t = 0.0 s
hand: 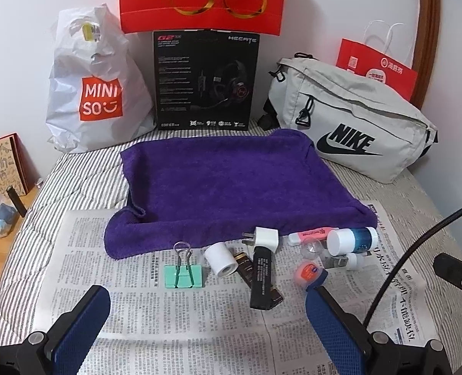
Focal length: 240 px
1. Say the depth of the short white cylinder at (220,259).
Roughly 24.8 cm.
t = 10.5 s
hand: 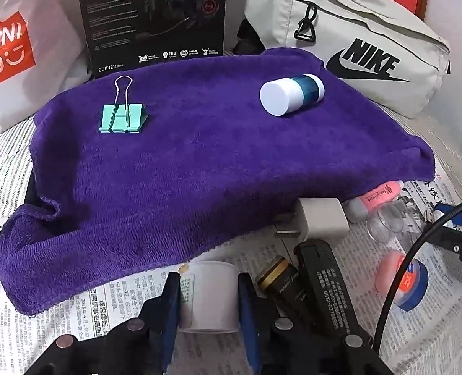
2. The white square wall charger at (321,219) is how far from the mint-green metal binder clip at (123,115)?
Roughly 18.2 cm.
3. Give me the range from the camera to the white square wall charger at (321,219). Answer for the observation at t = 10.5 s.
Roughly 12.5 cm.
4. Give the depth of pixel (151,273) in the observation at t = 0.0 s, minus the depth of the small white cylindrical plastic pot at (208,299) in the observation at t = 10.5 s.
16.1 cm.
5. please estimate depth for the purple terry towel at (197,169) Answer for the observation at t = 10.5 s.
Roughly 17.0 cm.
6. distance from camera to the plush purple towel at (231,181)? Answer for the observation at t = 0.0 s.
Roughly 38.7 cm.
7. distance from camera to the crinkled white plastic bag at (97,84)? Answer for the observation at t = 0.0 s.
Roughly 34.7 cm.
